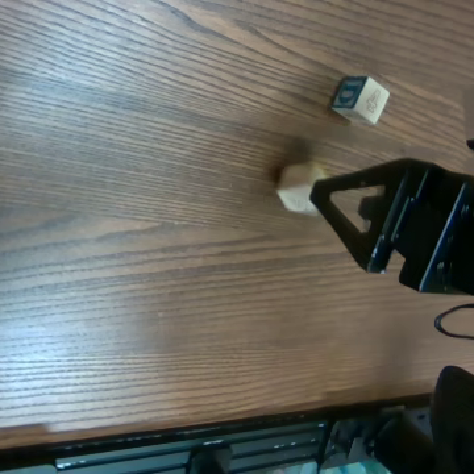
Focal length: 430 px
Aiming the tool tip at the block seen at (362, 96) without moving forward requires 5.3 inches to the right and 0.8 inches up.
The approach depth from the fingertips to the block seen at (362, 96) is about 11.9 inches.
